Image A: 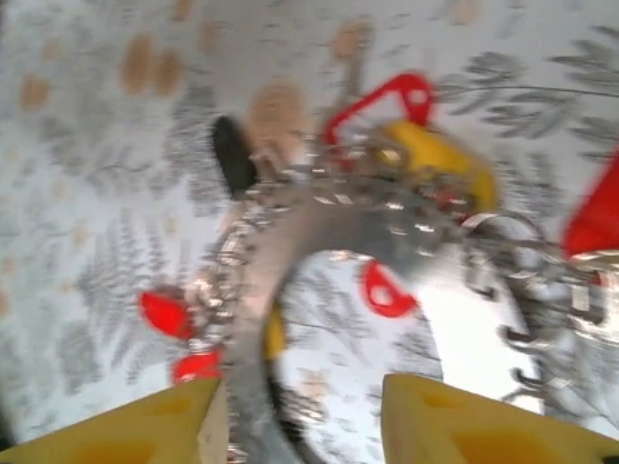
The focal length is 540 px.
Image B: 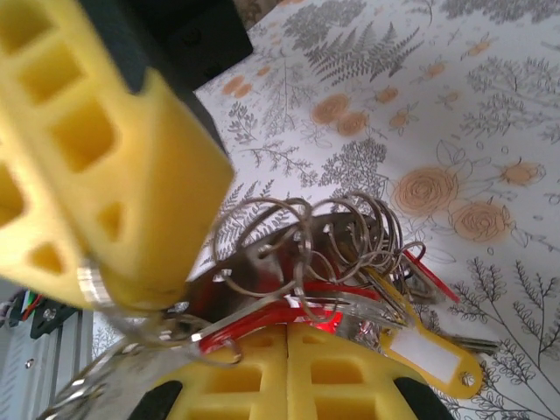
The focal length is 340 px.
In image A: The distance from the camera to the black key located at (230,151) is 25.7 cm.
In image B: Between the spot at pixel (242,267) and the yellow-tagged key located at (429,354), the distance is 12.0 cm.
